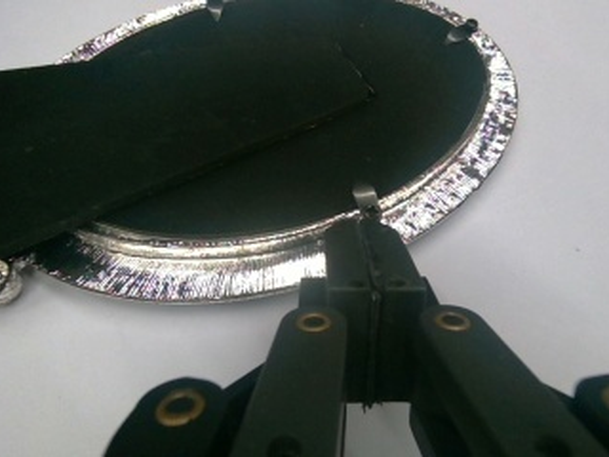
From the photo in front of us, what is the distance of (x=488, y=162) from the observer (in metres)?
0.12

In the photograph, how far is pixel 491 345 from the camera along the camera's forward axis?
0.06 metres

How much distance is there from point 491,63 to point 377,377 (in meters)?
0.13

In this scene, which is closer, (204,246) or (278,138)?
(204,246)

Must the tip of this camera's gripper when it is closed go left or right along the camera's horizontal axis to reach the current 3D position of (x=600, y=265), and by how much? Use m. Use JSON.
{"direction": "right", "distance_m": 0.073}

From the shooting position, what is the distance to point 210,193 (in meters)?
0.12

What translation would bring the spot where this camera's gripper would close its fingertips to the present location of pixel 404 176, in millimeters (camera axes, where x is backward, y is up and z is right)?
(-6, 24, 15)

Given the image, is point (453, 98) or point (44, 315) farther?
point (453, 98)

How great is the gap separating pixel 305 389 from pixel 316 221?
0.06 metres

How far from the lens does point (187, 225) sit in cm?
11.1

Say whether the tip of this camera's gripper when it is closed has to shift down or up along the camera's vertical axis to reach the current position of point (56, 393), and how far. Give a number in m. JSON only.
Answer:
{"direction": "down", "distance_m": 0.030}

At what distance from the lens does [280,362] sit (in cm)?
6.1

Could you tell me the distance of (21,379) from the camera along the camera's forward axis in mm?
101

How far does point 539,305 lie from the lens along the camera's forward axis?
11.0cm

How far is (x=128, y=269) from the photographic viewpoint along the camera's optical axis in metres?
0.10

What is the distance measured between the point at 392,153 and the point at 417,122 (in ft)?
0.06

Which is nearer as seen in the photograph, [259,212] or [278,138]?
[259,212]

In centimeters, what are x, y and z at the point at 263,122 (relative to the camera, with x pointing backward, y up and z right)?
(-14.6, 3.7, -1.4)

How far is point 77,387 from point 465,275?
10.3 cm

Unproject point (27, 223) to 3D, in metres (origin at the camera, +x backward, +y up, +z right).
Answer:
(-0.107, 0.001, -0.070)

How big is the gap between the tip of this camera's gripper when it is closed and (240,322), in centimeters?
3.4

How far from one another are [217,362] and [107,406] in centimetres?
2.6

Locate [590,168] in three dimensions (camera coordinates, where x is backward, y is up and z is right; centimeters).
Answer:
(-13.4, 2.0, 9.6)

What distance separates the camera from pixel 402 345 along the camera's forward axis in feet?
0.25
